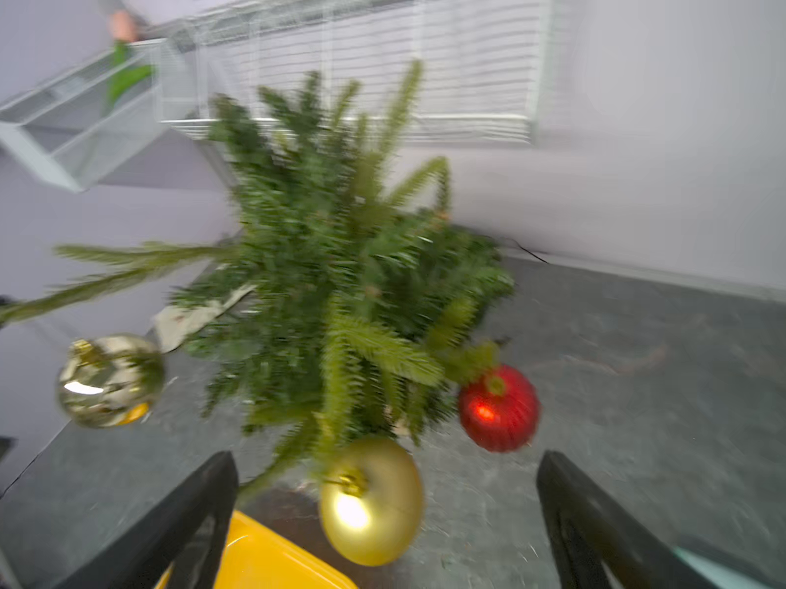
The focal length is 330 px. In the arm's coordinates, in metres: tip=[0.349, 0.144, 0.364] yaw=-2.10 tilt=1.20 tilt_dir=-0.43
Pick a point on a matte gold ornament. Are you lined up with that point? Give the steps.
Matte gold ornament: pixel (373, 491)
Where the gripper would land if it went straight down: (468, 566)
Offset right in the picture ≈ -0.027 m
Offset up in the picture ≈ 0.012 m
Picture right, in the arm's axes = (cos(yaw), sin(yaw)) = (cos(-2.10), sin(-2.10)) = (-0.505, -0.863)
Picture up, in the arm's axes = (-sin(yaw), cos(yaw)) = (0.863, -0.505)
Move = offset right × picture right + offset up × picture up = -0.027 × (-0.505, -0.863) + 0.012 × (0.863, -0.505) = (0.024, 0.017) m
Goal = tip + move = (0.349, 0.144) + (0.024, 0.017) = (0.373, 0.161) m
Length of the move = √(0.024² + 0.017²) = 0.029 m
Lined up (within 0.02 m)? 0.029 ≥ 0.02, so no
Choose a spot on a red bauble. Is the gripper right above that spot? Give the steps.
Red bauble: pixel (501, 409)
Where the gripper would land if it went straight down: (468, 566)
Offset right in the picture ≈ 0.046 m
Offset up in the picture ≈ 0.060 m
Picture right, in the arm's axes = (cos(yaw), sin(yaw)) = (cos(-2.10), sin(-2.10)) = (-0.505, -0.863)
Picture up, in the arm's axes = (-sin(yaw), cos(yaw)) = (0.863, -0.505)
Move = offset right × picture right + offset up × picture up = 0.046 × (-0.505, -0.863) + 0.060 × (0.863, -0.505) = (0.029, -0.070) m
Goal = tip + move = (0.349, 0.144) + (0.029, -0.070) = (0.378, 0.074) m
Length of the move = √(0.029² + (-0.070)²) = 0.076 m
Lined up (within 0.02 m)? 0.076 ≥ 0.02, so no
